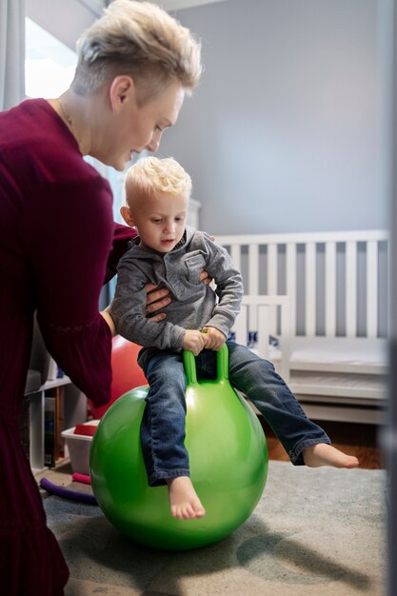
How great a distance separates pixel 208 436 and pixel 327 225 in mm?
2075

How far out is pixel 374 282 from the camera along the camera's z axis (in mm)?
2764

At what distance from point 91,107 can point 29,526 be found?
0.68 m

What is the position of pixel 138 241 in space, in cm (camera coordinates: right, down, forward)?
(-14, -13, 128)

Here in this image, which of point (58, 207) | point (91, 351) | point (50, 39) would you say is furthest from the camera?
point (50, 39)

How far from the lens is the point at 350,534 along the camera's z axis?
1278 mm

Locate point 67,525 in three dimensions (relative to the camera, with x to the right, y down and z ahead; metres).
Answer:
(-0.33, 0.57, 1.34)

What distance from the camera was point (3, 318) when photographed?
875 mm

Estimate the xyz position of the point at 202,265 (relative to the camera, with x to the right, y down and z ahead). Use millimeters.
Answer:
(9, -78, 1274)

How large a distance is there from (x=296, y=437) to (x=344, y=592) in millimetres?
298

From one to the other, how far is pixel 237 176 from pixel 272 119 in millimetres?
367

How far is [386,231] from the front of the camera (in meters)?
0.48

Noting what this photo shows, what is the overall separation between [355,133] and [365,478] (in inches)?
73.7

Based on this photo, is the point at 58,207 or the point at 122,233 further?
the point at 122,233

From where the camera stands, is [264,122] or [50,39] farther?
[264,122]

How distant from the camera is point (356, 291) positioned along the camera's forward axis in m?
2.84

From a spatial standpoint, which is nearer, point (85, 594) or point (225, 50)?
point (85, 594)

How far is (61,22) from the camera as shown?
2547mm

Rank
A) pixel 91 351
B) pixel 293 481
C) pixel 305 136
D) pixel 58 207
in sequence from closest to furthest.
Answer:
pixel 58 207 → pixel 91 351 → pixel 293 481 → pixel 305 136

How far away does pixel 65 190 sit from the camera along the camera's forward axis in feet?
2.56

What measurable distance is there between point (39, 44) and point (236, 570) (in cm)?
242

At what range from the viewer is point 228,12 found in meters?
3.11

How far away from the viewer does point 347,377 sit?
217 cm
